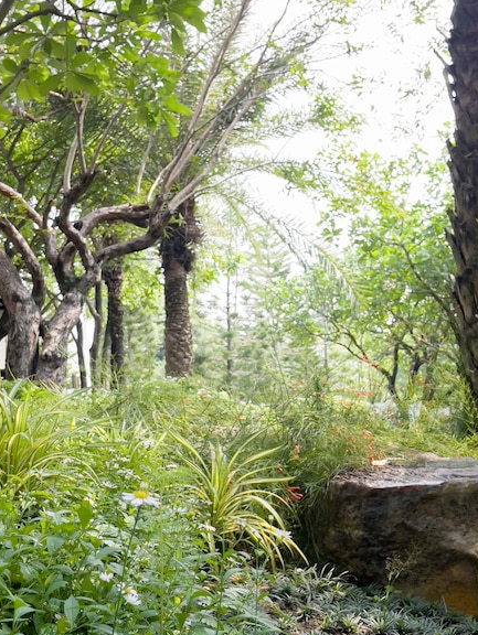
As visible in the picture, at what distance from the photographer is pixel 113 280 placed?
12.2 metres

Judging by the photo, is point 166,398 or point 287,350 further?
point 287,350

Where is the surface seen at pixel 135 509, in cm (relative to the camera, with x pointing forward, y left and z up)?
(228, 37, -68)

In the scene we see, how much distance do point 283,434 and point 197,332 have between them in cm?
1618

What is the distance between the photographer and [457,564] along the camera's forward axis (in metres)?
2.92

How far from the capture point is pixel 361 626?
2.56 m

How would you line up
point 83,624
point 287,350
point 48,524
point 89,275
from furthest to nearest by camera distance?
point 287,350 > point 89,275 > point 48,524 > point 83,624

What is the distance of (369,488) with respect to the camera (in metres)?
3.17

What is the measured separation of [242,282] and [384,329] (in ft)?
21.9

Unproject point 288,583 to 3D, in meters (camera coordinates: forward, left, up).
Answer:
(2.89, -0.22, -1.19)

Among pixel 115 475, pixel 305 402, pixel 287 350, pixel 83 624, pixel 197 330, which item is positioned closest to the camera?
pixel 83 624

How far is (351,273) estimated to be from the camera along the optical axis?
28.4 ft

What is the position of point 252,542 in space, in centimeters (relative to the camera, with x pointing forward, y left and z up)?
(320, -7, -112)

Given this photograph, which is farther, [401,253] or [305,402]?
[401,253]

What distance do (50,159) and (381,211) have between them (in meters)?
5.45

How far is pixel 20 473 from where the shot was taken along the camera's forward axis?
284 centimetres

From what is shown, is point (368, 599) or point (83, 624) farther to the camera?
point (368, 599)

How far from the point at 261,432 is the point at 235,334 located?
13608 millimetres

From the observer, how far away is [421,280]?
26.5ft

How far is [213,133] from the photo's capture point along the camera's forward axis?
972 cm

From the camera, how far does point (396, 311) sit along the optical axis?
9067 mm

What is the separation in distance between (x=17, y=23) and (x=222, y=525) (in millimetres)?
2297

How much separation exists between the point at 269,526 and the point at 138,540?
1.08m
